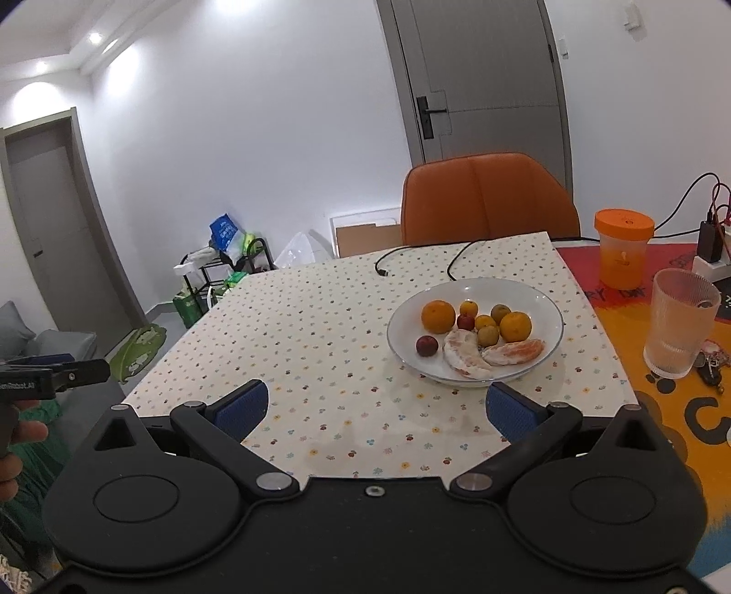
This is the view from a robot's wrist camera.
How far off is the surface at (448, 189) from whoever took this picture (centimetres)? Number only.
78.3
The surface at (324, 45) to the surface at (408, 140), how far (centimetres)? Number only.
73.8
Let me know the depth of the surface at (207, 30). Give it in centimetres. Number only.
143.6
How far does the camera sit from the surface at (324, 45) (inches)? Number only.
57.6
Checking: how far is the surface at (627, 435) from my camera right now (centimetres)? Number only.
6.7
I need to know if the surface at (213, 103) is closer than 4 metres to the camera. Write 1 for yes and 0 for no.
1
